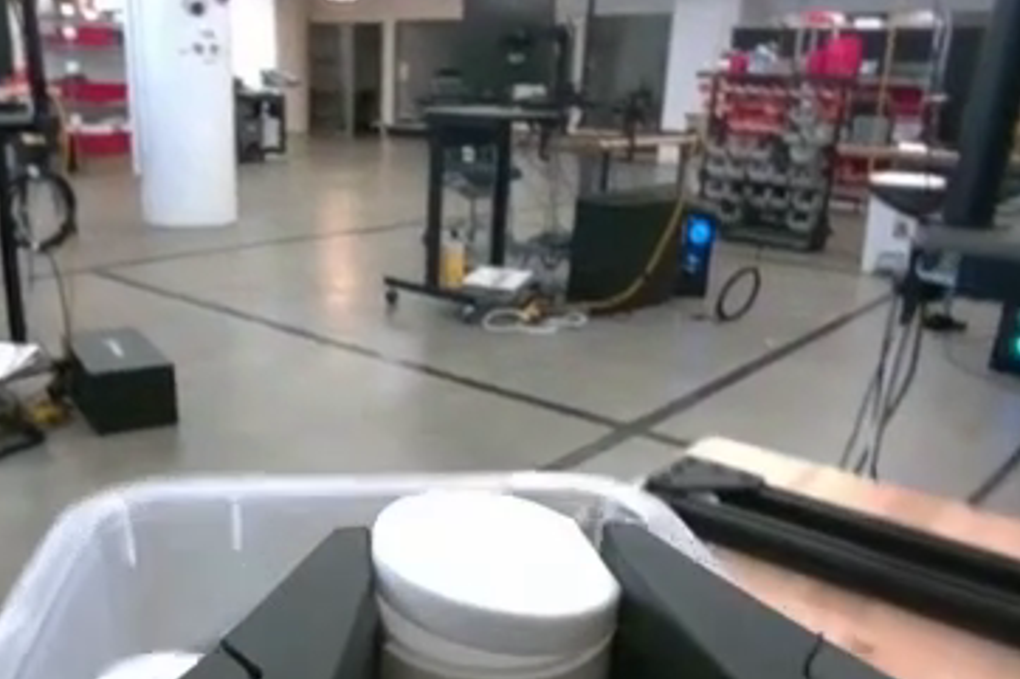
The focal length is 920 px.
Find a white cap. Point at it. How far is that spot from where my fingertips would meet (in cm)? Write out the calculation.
Where the fingertips would meet: pixel (492, 564), depth ≈ 11.0 cm
White cap: pixel (491, 573), depth ≈ 8.9 cm
Ahead = object depth - fingertip depth = 8.9 - 11.0 = -2.1 cm
Right of the fingertips ≈ -0.2 cm
Down from the fingertips ≈ -0.3 cm
Straight-line distance = √(ahead² + right² + down²) = √((-2.1)² + (-0.2)² + (-0.3)²) = 2.1 cm
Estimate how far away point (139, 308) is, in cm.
463.0
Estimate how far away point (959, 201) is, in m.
0.941
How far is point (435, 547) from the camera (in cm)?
9.3
